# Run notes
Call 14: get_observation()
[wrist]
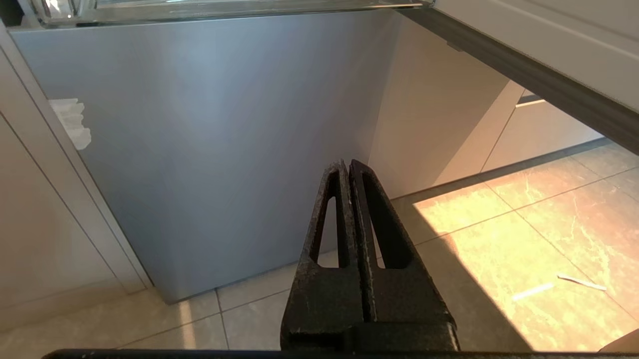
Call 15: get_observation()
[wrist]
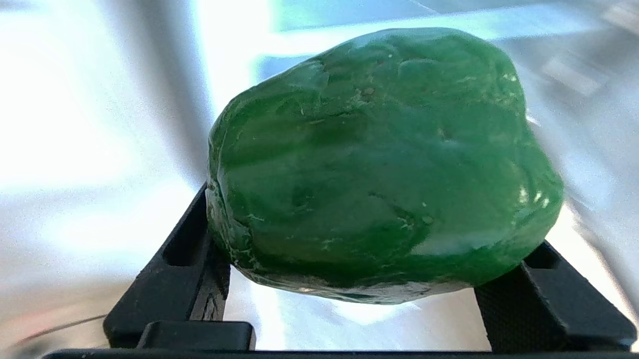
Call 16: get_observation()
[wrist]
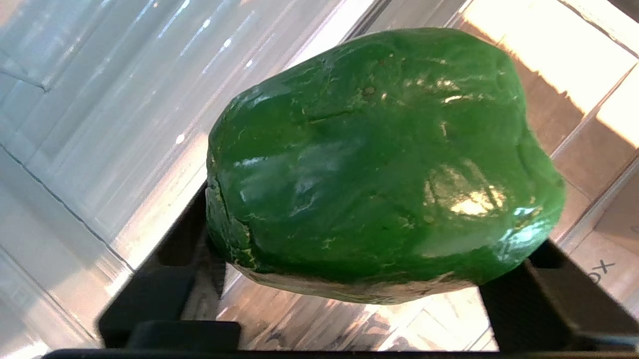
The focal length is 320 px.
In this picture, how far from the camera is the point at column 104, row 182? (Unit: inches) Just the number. 10.3
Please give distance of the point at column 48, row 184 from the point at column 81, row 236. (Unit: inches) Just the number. 2.2
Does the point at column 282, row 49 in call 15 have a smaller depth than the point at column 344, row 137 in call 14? yep
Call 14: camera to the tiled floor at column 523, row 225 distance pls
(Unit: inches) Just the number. 49.4
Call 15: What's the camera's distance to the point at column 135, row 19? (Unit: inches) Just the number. 10.9
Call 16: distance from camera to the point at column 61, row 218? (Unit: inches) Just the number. 10.0
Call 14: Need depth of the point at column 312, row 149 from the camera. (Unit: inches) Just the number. 30.7
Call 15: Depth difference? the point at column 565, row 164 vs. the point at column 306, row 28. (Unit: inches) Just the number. 6.6
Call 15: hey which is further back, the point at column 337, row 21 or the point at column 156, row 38 point at column 337, row 21
